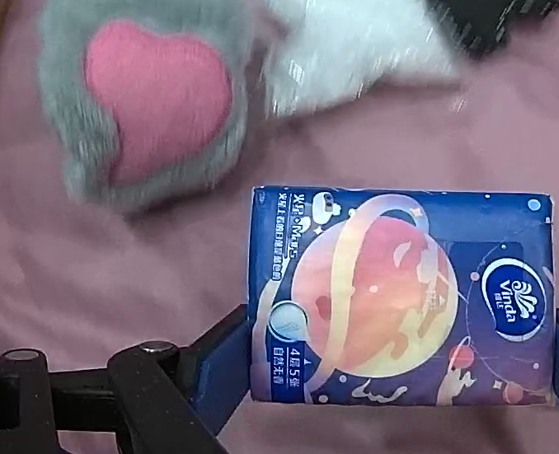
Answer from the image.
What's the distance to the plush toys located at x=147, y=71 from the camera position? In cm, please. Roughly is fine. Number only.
18
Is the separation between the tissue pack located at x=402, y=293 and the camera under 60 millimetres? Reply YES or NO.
NO
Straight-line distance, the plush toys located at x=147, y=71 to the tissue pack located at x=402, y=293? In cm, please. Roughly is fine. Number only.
11
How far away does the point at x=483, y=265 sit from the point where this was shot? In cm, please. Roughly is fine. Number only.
12
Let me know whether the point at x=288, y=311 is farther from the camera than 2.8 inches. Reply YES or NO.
YES
